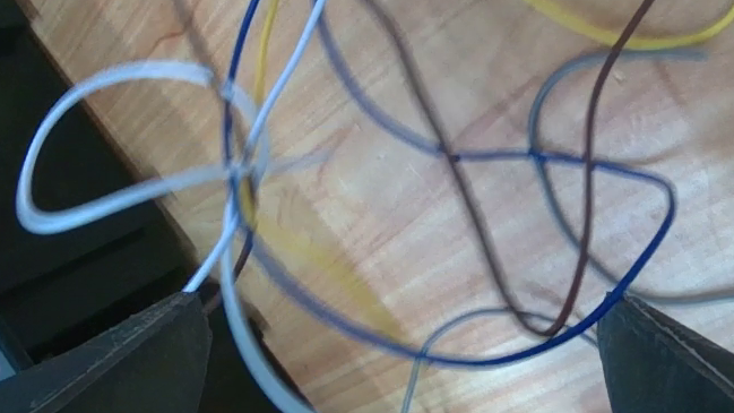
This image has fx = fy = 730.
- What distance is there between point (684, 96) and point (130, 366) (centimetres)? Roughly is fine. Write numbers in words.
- thirteen centimetres
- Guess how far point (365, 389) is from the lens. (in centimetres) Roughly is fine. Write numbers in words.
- twenty-seven centimetres
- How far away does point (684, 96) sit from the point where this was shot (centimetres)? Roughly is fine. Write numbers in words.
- seventeen centimetres
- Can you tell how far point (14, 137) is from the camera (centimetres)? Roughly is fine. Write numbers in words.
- twenty-six centimetres
